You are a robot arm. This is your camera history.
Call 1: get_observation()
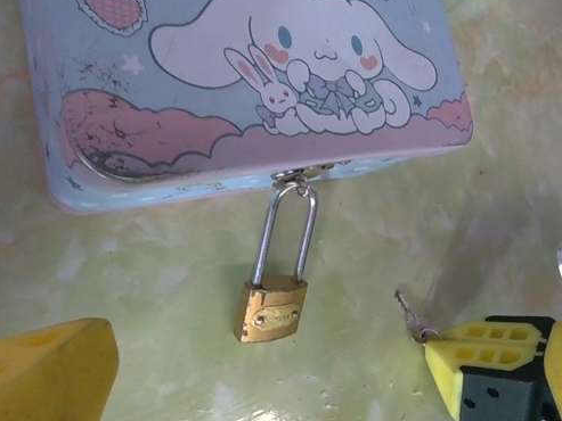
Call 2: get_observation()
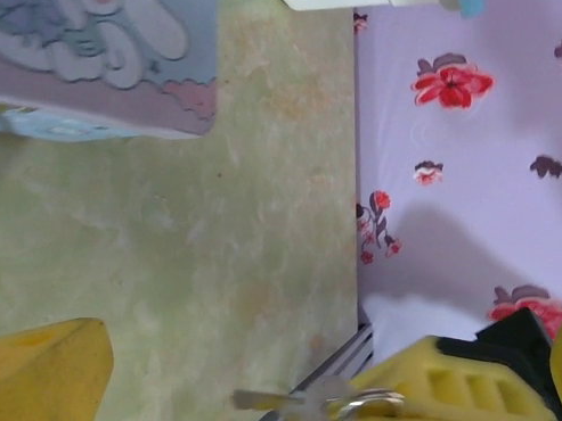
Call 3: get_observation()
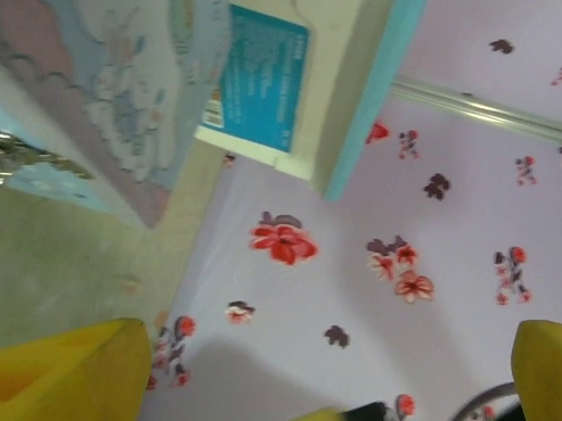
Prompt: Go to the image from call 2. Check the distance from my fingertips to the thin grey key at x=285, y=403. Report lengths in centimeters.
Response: 3.3 centimeters

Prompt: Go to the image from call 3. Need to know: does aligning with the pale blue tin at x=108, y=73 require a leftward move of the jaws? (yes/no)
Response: Yes

